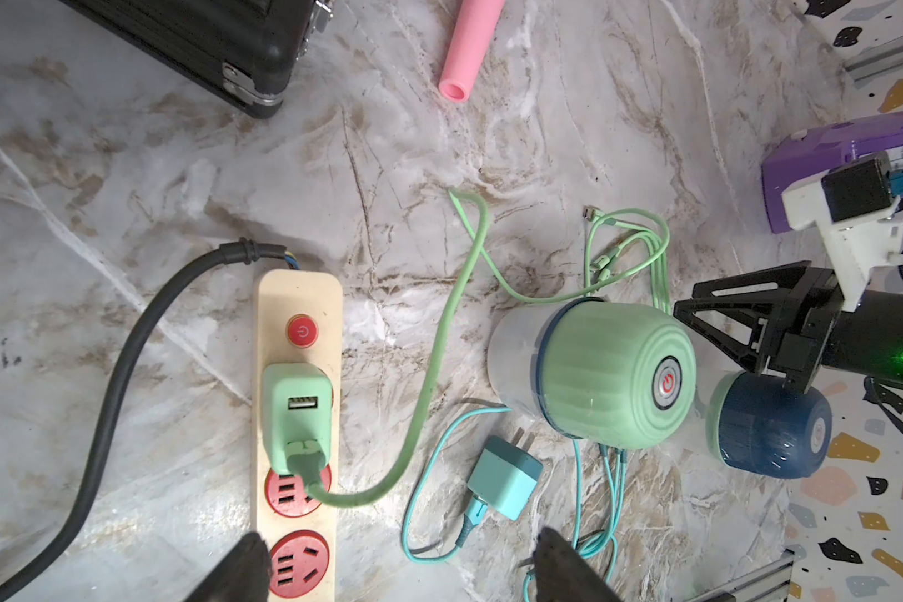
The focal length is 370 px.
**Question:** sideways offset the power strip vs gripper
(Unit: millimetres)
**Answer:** left by 56 millimetres

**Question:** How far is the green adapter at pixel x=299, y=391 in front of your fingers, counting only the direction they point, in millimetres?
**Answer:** approximately 72 millimetres

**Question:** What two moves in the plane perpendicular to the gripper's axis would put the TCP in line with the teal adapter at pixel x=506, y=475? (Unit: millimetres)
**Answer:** right by 77 millimetres and down by 120 millimetres

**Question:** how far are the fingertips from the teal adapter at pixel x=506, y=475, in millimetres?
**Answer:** approximately 199 millimetres

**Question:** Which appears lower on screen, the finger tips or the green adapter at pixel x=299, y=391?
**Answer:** the finger tips

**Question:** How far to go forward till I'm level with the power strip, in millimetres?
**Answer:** approximately 129 millimetres

